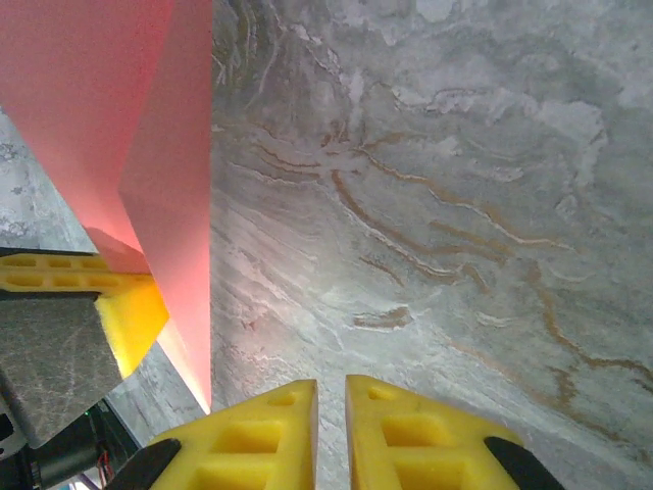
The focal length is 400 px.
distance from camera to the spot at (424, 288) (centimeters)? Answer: 11.2 centimeters
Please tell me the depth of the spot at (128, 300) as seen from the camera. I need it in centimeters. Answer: 14.3 centimeters
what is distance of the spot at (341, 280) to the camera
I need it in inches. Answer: 5.4 inches
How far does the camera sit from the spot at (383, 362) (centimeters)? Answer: 12.8 centimeters
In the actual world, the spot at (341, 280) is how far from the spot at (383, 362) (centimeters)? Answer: 3.0 centimeters
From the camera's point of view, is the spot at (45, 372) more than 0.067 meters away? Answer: Yes
